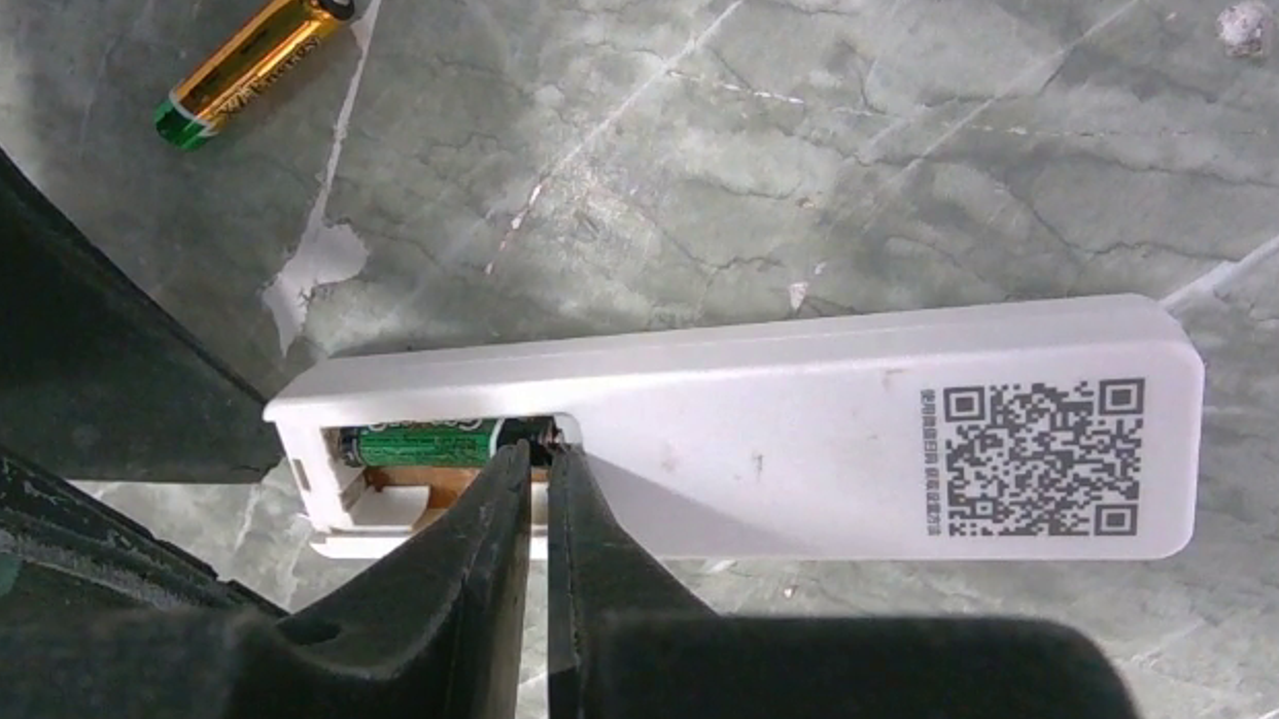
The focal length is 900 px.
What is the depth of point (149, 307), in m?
0.157
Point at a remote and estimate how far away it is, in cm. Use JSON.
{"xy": [837, 411], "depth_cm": 13.2}
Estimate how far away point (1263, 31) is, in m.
0.115
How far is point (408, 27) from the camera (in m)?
0.148
